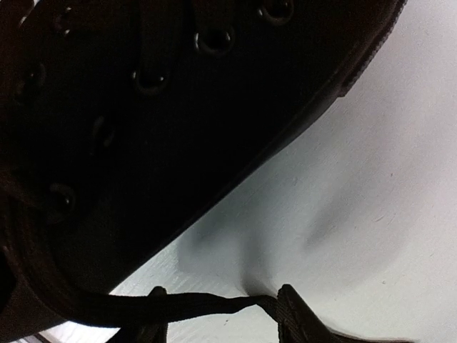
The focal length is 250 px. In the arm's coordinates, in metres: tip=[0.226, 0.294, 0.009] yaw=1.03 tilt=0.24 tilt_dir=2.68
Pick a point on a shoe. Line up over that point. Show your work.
Shoe: at (141, 106)
Where the gripper would land: (228, 275)
Offset right in the picture ≈ -0.018 m
Offset up in the picture ≈ 0.073 m
Picture right, in the arm's axes = (cos(yaw), sin(yaw)) = (cos(1.03), sin(1.03)) = (0.515, 0.857)
Picture up, in the arm's axes = (-sin(yaw), cos(yaw)) = (-0.857, 0.515)
Move = offset right * picture right + offset up * picture up = -0.018 * (0.515, 0.857) + 0.073 * (-0.857, 0.515) = (-0.072, 0.022) m
Target = tip + move = (0.226, 0.294) + (-0.072, 0.022) = (0.154, 0.316) m
Length of the move = sqrt((-0.072)^2 + 0.022^2) = 0.075 m
Lined up before moving (within 0.02 m)? 0.075 >= 0.02, so no
